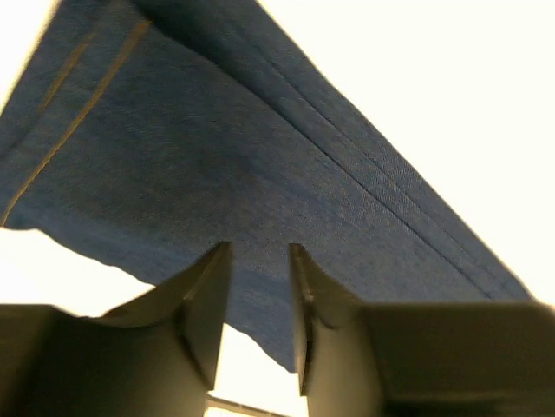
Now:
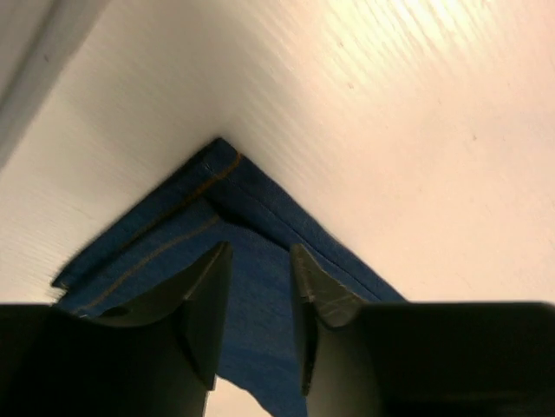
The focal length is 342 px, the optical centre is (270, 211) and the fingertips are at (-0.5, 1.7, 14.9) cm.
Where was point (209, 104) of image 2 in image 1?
out of view
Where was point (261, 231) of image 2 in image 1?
[216, 58]
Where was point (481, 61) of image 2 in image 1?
out of view
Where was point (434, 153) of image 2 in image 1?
out of view
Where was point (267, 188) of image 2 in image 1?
out of view
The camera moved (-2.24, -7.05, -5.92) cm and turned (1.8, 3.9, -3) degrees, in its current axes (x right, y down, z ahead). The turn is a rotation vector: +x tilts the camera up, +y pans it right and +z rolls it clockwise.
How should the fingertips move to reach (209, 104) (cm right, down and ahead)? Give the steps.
Match in image 1: out of view, so can't triangulate
Depth by eye ≈ 15.1 cm
Right of the camera = (x - centre x) * depth / focal length = (209 - 270) * 15.1 / 342 = -2.7 cm
Down from the camera = (y - centre y) * depth / focal length = (104 - 211) * 15.1 / 342 = -4.7 cm
From the fingertips = (right, down, depth) - fingertips = (-2.7, -4.7, 15.1) - (-0.5, 1.7, 14.9) = (-2.2, -6.4, 0.2) cm
Between the fingers? no
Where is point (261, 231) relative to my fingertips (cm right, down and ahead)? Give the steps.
Match in image 1: (216, 58)
Lens distortion: small
Corrected for the turn = (216, 58) rotated by (-1.8, -3.9, 3) degrees = (201, 66)
Parallax in y = 66 - 231 = -165 px
Pixels from centre = 66 - 211 = -145 px
Depth = (focal length * move down - pixels from centre * move ahead) / parallax = (342 * (-7.05) - (-145) * (-5.92)) / (-165) = (-2411.1 - 858.4) / (-165) = -3269.5 / (-165) = 19.8 cm
Right of the camera = (x - centre x) * depth / focal length = (261 - 270) * 19.8 / 342 = -0.5 cm
Down from the camera = (y - centre y) * depth / focal length = (231 - 211) * 19.8 / 342 = 1.2 cm
From the fingertips = (right, down, depth) - fingertips = (-0.5, 1.2, 19.8) - (-0.5, 1.7, 14.9) = (0.0, -0.5, 4.9) cm
Between the fingers? no
